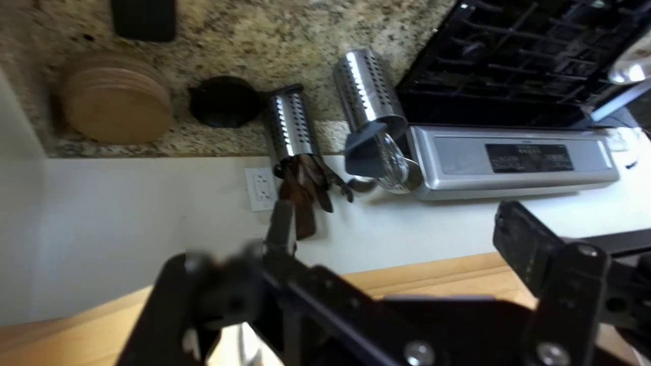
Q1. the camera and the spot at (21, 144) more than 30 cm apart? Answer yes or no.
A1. Yes

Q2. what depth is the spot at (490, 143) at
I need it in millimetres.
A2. ~1056 mm

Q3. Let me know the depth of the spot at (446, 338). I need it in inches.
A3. ~3.3 in

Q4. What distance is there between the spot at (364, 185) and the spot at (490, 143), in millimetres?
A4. ~448 mm

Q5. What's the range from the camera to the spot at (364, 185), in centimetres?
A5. ~84.3 cm

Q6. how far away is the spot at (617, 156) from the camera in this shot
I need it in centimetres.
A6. ~142.3 cm

